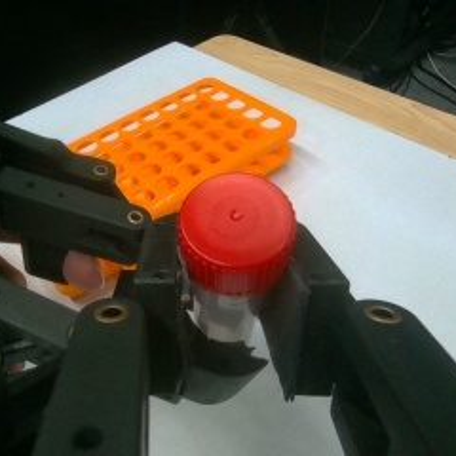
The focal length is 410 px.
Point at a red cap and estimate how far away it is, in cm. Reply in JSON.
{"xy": [236, 225], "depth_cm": 8.2}
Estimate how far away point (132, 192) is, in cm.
31.5
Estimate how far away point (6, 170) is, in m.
0.130
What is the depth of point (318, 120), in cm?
43.0
